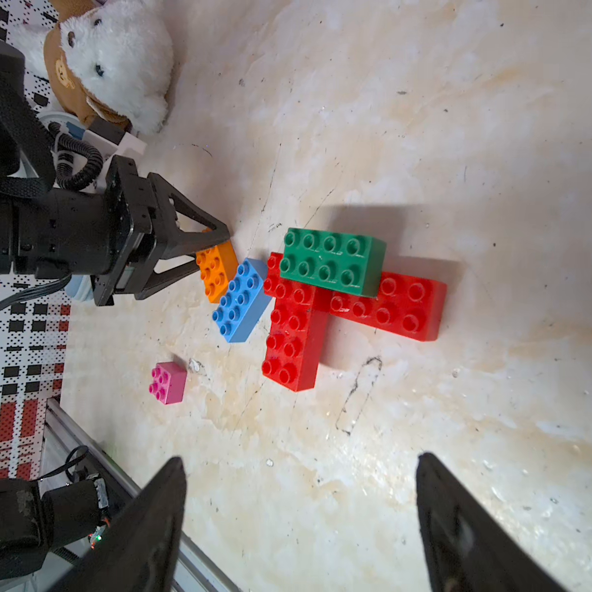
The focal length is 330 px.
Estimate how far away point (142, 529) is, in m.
0.075
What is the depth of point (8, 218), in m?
0.196
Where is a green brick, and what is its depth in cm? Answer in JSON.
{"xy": [328, 260], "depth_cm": 19.9}
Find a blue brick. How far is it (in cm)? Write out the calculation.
Location: (236, 315)
Edges: (224, 337), (265, 263)
Size in the image = sqrt((265 - 224)**2 + (337 - 263)**2) = 85 px
Actual size ~ 6.8 cm
Depth = focal length * actual size / size in the image = 330 * 6.8 / 85 = 26.4 cm
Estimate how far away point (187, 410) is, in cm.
34.8
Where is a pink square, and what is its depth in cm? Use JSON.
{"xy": [167, 387], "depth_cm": 34.0}
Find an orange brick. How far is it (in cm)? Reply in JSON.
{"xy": [216, 262], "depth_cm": 30.7}
